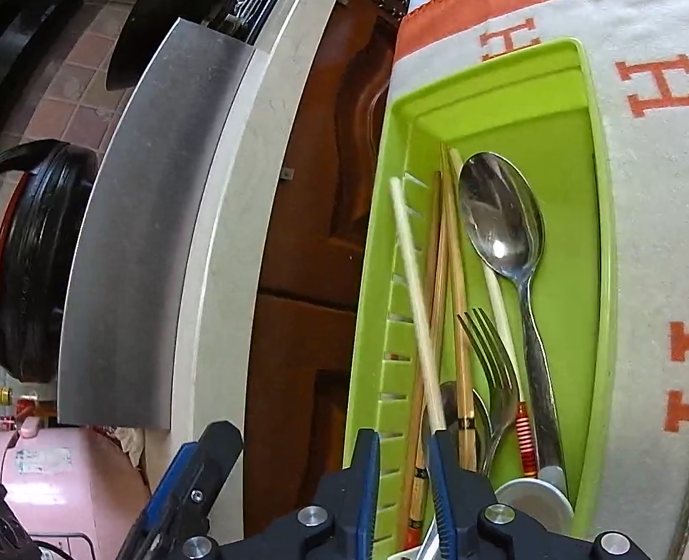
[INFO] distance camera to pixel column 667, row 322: 11.2 centimeters
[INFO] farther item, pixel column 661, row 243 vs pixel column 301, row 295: pixel column 301, row 295
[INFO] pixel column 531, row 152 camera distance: 18.1 centimeters
